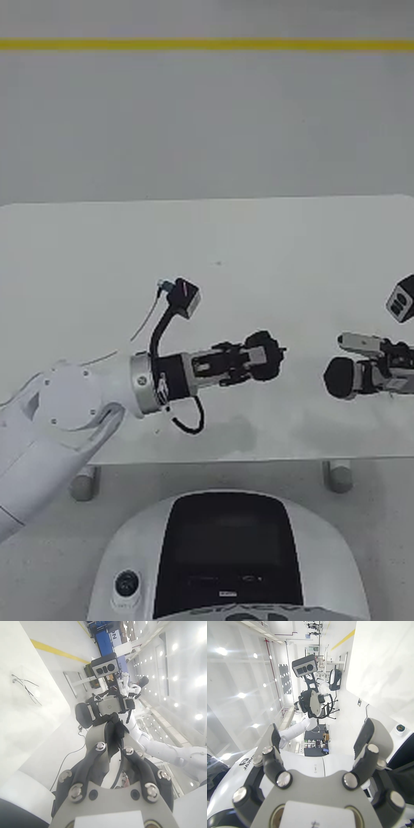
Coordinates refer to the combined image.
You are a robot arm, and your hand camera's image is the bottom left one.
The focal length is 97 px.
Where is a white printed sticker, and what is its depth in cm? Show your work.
Position in the image: (107, 825)
Edge pixels: (73, 825), (143, 825)
Apparent span = 143 - 73 = 70 px
Real span ≈ 3.3 cm
Distance from the camera = focal length · real span / apparent span = 97 · 3.3 / 70 = 4.6 cm
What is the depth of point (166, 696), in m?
5.636
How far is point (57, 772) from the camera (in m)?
1.129
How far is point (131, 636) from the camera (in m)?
5.967
